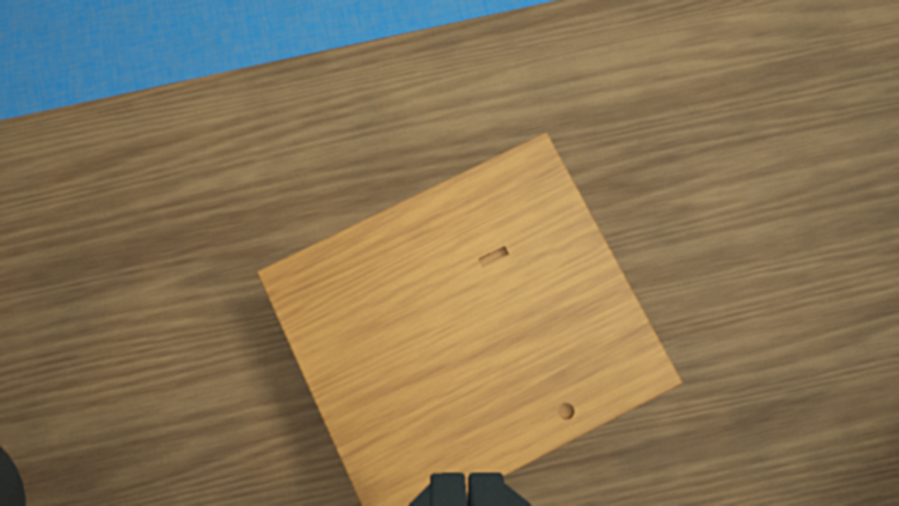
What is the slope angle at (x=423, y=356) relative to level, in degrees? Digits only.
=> 0
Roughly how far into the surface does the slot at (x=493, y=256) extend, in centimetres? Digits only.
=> 0.4
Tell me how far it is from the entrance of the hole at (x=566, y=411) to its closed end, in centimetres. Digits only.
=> 0.4
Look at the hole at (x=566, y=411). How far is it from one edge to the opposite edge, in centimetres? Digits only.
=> 0.7
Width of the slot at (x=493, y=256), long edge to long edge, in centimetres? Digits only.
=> 0.4
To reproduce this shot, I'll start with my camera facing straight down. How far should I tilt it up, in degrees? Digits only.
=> 8
